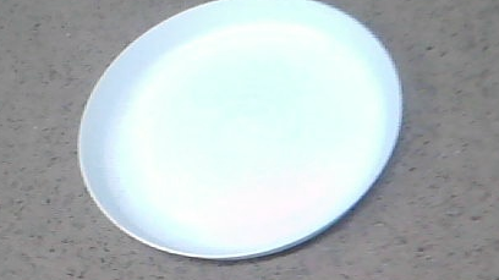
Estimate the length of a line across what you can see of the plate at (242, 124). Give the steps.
True size ~ 18.2 cm
Edge pixels: (81, 127), (399, 127)
Size in the image = 399 - 81 = 318 px
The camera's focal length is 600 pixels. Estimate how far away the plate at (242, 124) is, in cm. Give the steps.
Depth = focal length * true size / size in the image = 600 * 18.2 / 318 = 34.3 cm
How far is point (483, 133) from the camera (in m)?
0.324
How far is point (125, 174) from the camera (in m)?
0.350
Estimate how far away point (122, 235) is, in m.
0.337
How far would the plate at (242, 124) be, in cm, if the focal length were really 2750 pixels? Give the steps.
Depth = focal length * true size / size in the image = 2750 * 18.2 / 318 = 157.4 cm
